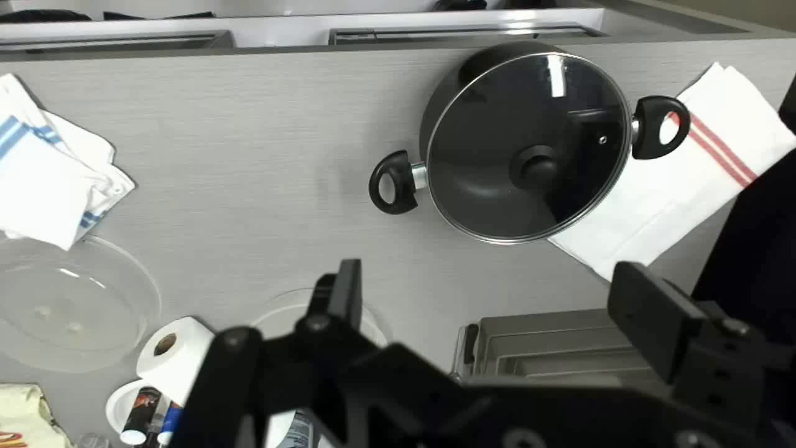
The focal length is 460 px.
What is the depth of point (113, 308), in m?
0.681
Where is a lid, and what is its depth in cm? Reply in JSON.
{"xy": [529, 147], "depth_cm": 51.8}
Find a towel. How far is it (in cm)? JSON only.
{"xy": [673, 188], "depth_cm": 72.0}
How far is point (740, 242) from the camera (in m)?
0.821
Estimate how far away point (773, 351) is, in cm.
11.4
